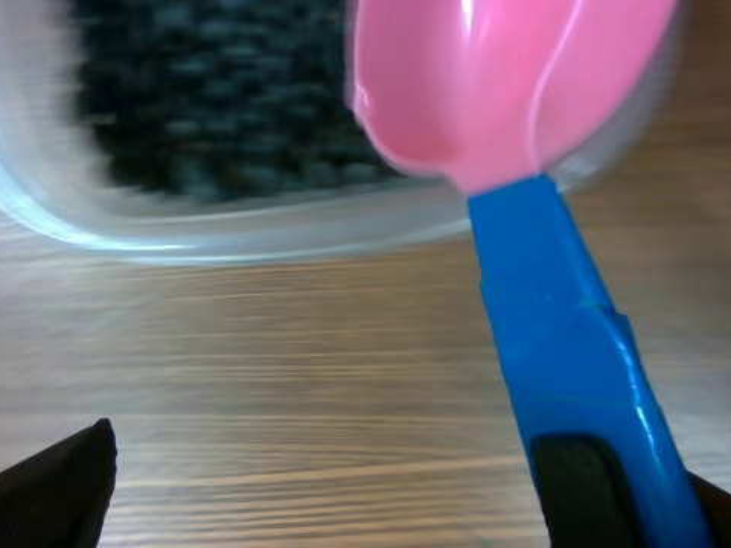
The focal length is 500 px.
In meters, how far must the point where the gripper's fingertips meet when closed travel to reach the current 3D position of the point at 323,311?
0.10

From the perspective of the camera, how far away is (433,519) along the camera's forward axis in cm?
20.4

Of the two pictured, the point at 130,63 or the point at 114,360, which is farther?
the point at 114,360

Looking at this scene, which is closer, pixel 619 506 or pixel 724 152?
pixel 619 506

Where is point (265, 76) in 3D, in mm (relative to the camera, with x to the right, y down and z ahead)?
(-30, -59, 146)

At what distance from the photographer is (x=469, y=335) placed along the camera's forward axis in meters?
0.19

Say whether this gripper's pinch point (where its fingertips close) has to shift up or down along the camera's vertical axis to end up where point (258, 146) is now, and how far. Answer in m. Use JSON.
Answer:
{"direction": "up", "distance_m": 0.073}

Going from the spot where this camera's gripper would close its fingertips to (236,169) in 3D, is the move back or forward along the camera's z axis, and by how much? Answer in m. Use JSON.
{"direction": "forward", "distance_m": 0.051}

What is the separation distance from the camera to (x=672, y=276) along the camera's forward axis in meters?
0.19

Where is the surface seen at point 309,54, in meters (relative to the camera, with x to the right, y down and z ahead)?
(-0.017, -0.066, 0.146)

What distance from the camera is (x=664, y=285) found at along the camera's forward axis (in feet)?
0.61

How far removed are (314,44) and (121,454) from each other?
0.18 m

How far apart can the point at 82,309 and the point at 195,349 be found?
47mm

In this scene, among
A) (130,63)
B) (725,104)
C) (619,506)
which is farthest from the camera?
(725,104)

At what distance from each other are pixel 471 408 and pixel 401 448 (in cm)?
3.2

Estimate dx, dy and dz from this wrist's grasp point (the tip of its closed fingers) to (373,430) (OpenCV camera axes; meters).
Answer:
(0.006, 0.028, 0.103)

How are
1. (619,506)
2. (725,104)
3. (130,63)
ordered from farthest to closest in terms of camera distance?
(725,104) → (130,63) → (619,506)

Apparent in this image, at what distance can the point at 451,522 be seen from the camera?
8.03 inches

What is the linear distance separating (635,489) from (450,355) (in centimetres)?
12.6

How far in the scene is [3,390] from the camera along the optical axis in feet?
0.65

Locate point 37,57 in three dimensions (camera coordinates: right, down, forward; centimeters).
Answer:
(-12.0, -7.9, 17.5)

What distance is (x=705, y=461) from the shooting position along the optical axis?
0.650 feet

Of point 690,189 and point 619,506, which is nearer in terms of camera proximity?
point 619,506

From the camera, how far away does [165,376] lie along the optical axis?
0.20 metres

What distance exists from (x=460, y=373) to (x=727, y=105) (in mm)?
136

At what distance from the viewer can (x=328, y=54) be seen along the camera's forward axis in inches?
5.76

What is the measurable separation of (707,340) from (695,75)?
0.320 feet
